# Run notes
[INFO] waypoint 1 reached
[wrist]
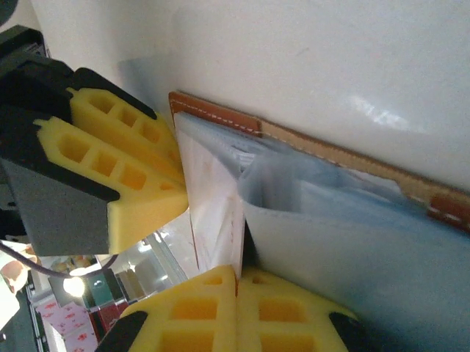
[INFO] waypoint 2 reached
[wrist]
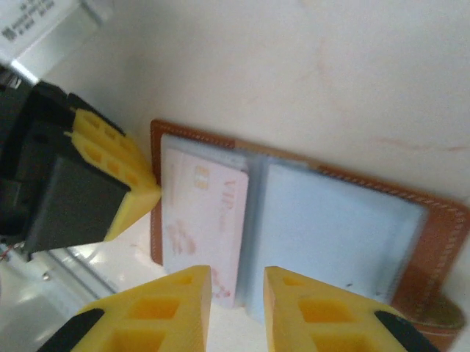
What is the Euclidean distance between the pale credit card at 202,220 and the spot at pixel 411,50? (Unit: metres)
0.120 m

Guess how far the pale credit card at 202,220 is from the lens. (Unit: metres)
0.159 m

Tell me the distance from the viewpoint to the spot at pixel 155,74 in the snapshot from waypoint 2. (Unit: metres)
0.161 m

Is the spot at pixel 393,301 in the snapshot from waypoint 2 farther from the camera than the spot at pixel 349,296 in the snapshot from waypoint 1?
yes

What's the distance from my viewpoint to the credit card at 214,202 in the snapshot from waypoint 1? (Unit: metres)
0.104 m

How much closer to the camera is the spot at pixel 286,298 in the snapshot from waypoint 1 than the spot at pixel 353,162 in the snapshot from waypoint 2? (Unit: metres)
0.051 m

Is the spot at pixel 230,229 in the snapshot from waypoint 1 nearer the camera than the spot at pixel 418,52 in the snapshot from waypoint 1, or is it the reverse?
the spot at pixel 418,52 in the snapshot from waypoint 1

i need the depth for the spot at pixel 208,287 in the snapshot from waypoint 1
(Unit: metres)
0.074 m

